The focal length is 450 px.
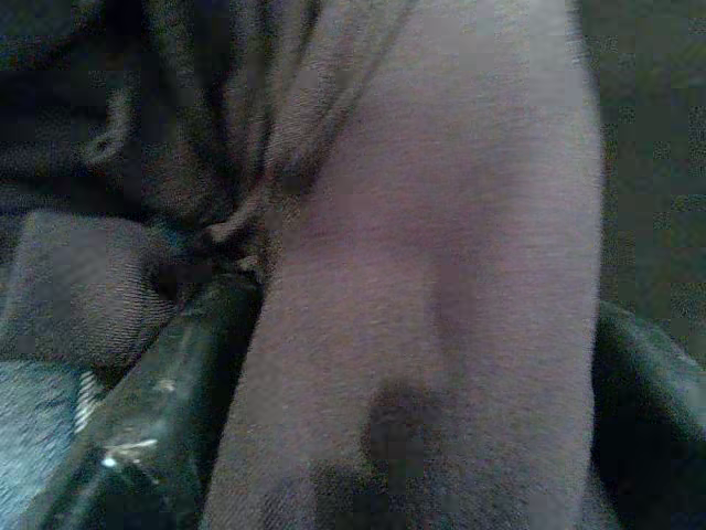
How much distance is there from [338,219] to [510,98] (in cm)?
3.0

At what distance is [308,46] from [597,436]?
7.6 centimetres

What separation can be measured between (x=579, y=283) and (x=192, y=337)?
0.188 feet

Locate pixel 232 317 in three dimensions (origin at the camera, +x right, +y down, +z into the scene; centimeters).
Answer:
(-2.1, 0.9, 7.5)

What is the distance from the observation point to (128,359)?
3.32 inches

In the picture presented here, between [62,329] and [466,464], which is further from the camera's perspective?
[62,329]

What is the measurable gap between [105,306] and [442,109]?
0.069m

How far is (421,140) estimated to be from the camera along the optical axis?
0.066m

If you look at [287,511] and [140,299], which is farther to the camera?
[140,299]

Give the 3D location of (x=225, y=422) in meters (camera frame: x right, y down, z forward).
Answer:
(-0.019, 0.023, 0.066)

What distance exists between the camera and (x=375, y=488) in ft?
0.194

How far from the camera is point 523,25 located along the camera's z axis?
0.221 ft

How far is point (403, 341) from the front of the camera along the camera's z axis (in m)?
0.062

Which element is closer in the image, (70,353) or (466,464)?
(466,464)

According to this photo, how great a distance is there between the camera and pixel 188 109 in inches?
3.38

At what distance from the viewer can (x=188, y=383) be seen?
6.1cm

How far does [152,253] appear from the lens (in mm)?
89

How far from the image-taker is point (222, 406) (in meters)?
0.066

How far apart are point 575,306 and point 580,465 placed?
2.1 cm

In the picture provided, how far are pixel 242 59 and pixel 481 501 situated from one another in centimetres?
8.1

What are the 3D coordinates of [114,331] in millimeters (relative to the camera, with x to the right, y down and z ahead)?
(-45, 13, 84)
